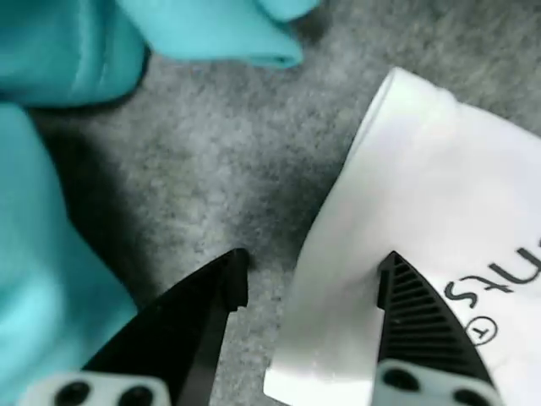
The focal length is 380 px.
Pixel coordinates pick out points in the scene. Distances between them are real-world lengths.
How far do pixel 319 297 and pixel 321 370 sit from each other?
0.097 feet

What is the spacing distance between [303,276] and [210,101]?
0.06 m

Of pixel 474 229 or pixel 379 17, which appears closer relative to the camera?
pixel 379 17

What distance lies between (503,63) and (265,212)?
2.66 inches

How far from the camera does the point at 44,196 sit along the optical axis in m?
0.07

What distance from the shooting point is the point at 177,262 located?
0.376ft

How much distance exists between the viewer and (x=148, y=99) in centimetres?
9.3

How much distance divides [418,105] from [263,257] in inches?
2.31

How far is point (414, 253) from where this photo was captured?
111mm

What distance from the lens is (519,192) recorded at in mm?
102

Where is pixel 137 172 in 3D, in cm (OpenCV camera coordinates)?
(-3.2, -0.7, 10.1)

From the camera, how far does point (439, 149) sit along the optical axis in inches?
3.83

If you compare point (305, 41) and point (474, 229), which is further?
point (474, 229)

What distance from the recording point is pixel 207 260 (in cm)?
11.5

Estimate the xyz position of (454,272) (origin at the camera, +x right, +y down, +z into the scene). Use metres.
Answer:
(0.057, 0.022, 0.114)

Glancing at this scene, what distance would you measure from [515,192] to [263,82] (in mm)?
72

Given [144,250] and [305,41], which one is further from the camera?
[144,250]

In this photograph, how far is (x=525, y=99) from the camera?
0.303ft

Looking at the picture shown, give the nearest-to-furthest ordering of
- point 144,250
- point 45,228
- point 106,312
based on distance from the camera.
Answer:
point 45,228 → point 106,312 → point 144,250

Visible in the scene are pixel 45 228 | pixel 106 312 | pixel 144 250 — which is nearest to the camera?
pixel 45 228

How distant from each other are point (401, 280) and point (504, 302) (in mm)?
41

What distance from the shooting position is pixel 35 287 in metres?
0.07

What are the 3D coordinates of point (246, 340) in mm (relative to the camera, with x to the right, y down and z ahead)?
(-4, 48, 129)
